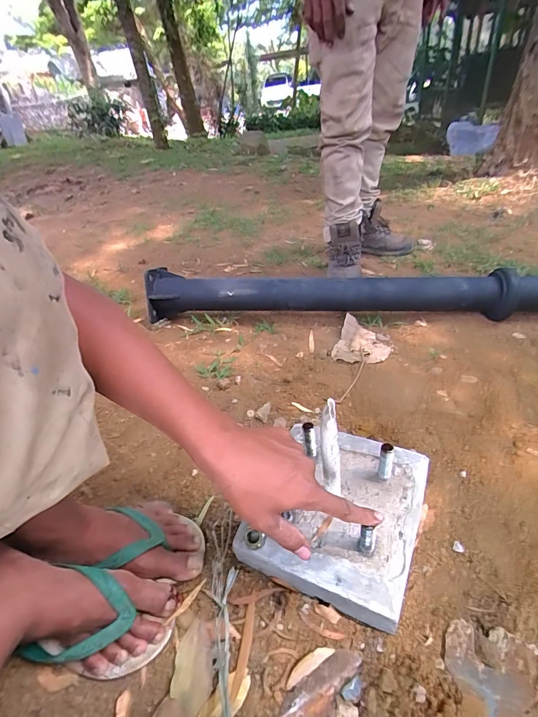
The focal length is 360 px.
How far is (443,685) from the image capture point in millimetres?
356

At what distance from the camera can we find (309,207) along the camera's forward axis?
2048 mm

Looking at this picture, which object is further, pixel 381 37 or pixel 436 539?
pixel 381 37

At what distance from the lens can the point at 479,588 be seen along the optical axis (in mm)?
429

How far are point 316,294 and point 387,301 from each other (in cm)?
18.5

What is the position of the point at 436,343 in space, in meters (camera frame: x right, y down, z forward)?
(0.408, -0.037, 0.882)

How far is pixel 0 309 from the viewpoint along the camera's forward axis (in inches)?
6.82

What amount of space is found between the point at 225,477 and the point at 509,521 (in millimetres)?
432

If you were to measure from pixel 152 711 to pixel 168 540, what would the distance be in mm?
163

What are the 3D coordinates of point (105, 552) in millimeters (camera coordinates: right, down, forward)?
(-198, 235, 437)

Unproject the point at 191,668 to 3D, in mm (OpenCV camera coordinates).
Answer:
(-84, 336, 390)

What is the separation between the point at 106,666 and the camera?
1.298 feet

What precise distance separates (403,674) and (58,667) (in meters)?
0.378

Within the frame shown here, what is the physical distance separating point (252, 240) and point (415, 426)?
1.258 metres

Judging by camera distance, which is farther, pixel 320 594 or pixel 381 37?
pixel 381 37

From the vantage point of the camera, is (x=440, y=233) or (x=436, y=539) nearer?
(x=436, y=539)

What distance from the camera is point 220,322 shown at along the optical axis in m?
1.019

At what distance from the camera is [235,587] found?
1.450 ft

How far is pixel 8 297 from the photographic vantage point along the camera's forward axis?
175 mm

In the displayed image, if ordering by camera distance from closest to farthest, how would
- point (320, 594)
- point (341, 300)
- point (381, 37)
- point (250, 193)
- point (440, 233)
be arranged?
point (320, 594), point (341, 300), point (381, 37), point (440, 233), point (250, 193)

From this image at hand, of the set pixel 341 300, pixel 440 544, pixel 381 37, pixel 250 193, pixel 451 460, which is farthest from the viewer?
pixel 250 193

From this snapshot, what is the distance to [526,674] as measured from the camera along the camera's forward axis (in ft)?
0.844

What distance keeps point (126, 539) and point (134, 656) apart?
12.0 centimetres
